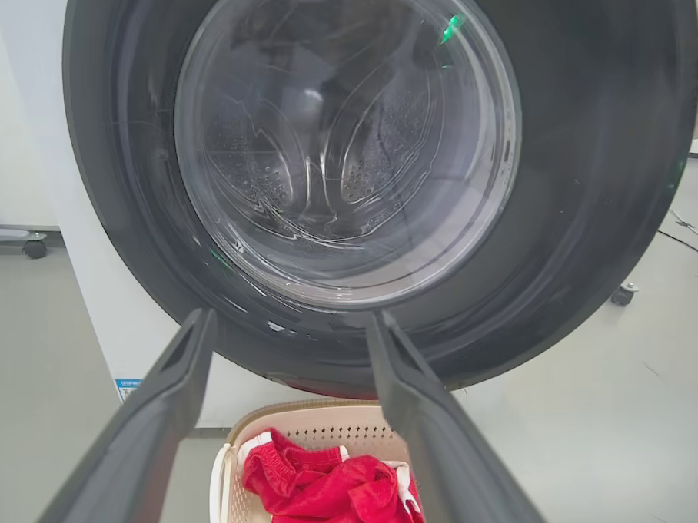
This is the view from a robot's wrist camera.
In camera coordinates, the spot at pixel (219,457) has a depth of 15 in.
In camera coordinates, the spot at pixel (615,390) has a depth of 31 in.
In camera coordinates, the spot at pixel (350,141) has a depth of 16 in.
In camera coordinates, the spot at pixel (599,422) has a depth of 28 in.
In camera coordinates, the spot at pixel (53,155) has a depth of 13 in.
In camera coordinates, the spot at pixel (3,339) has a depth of 27 in.
